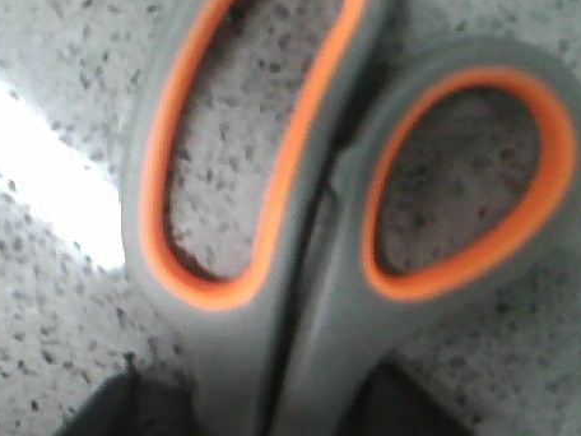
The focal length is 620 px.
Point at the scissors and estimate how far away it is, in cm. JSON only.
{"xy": [284, 339], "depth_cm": 11.5}
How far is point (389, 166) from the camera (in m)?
0.11
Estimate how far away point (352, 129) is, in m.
0.11
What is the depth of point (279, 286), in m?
0.11
